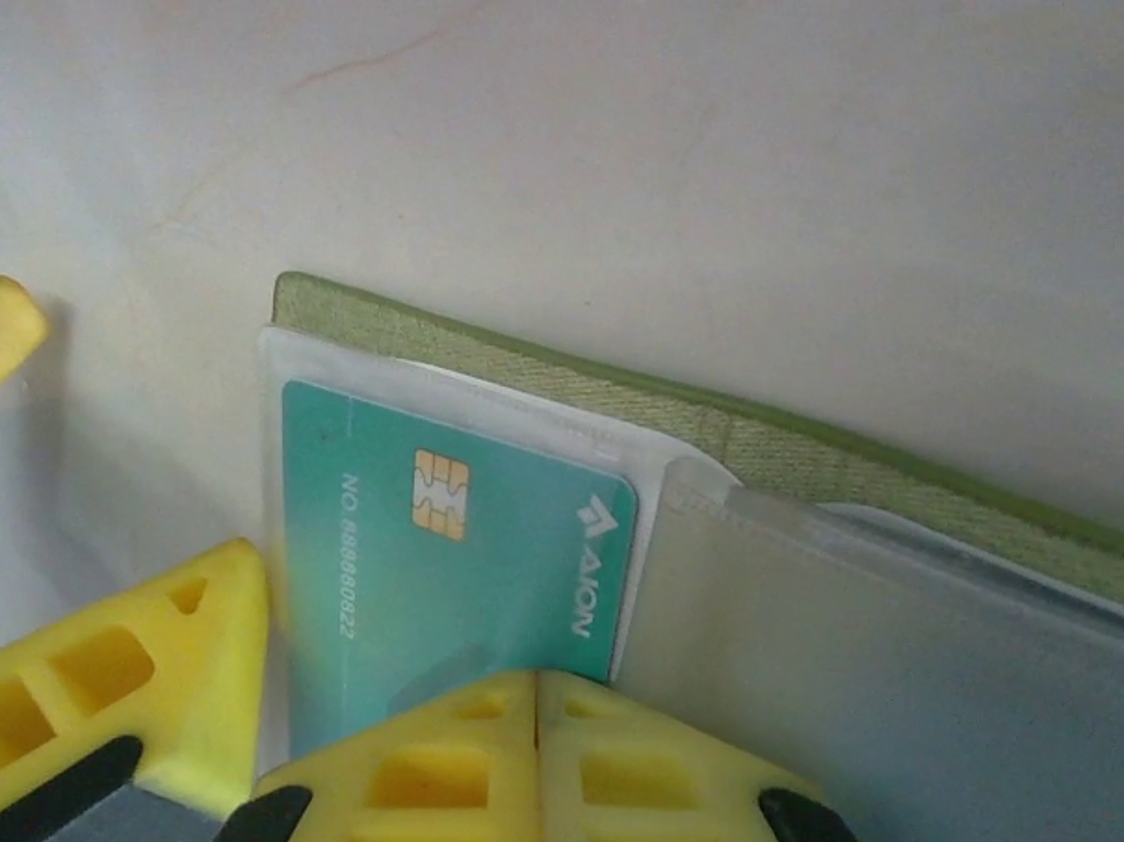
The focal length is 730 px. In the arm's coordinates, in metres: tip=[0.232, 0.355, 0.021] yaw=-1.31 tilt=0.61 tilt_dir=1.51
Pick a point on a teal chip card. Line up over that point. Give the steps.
Teal chip card: pixel (465, 558)
Going straight down, the gripper lands at: (565, 681)
Error right in the image ≈ -0.015 m
Error up in the image ≈ 0.015 m
Image right, in the arm's axes = (cos(yaw), sin(yaw)) = (cos(-1.31), sin(-1.31)) = (0.258, -0.966)
Image up, in the arm's axes = (-sin(yaw), cos(yaw)) = (0.966, 0.258)
Move = error right × image right + error up × image up = -0.015 × (0.258, -0.966) + 0.015 × (0.966, 0.258) = (0.011, 0.018) m
New position = tip + move = (0.232, 0.355) + (0.011, 0.018) = (0.243, 0.373) m
Length of the move = √(0.011² + 0.018²) = 0.021 m
Lined up already (within 0.02 m)? 0.021 ≥ 0.02, so no
